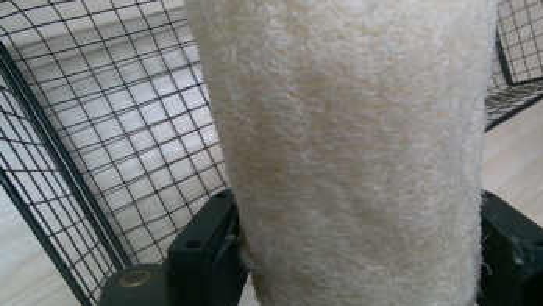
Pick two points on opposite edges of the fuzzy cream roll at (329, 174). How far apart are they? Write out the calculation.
Physical size ≈ 5.0 cm
Endpoints: (228, 174), (479, 174)
Size in pixels = 479 − 228 = 251 px
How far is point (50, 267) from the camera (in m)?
0.183
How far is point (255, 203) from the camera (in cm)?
6.6
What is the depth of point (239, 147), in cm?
6.2
